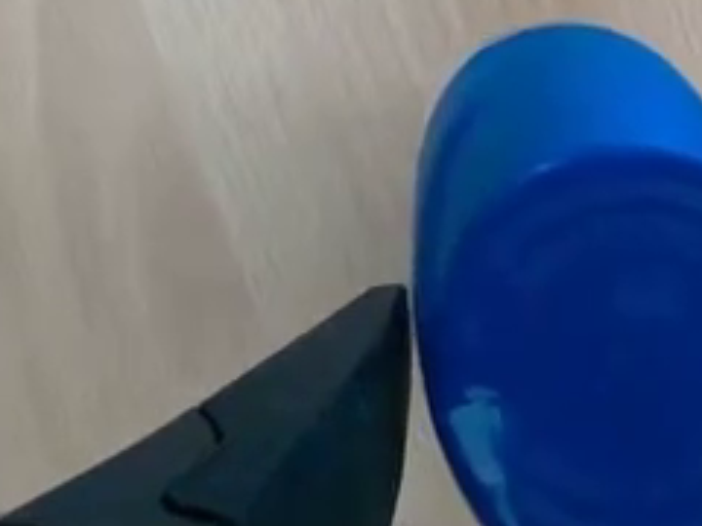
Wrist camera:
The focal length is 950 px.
### Verify: point [112, 138] has smaller depth from the camera than point [443, 249].
no

### Which has the larger depth value, point [560, 185] or point [68, 381]?
point [68, 381]

### Guess how far point [618, 384] is from the lens. I need it in mm. Just the number.
87

